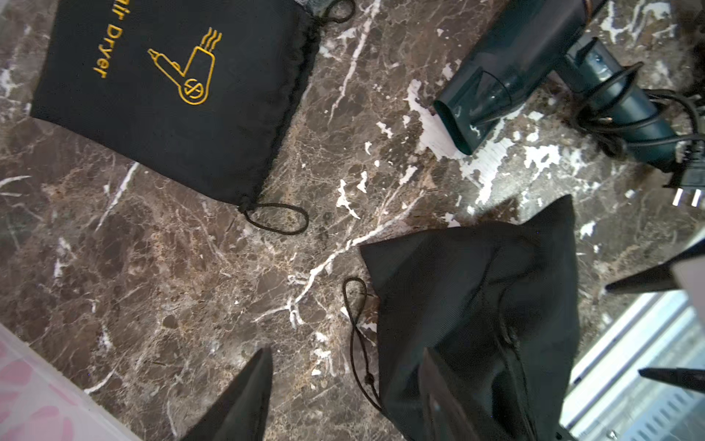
The horizontal and vertical correction to target the black pouch at pixel [174, 80] is 0.171 m to the left and 0.093 m up.
Ignoring sideways offset, the black pouch at pixel [174, 80] is ahead of the fingertips along the approach axis by 0.220 m.
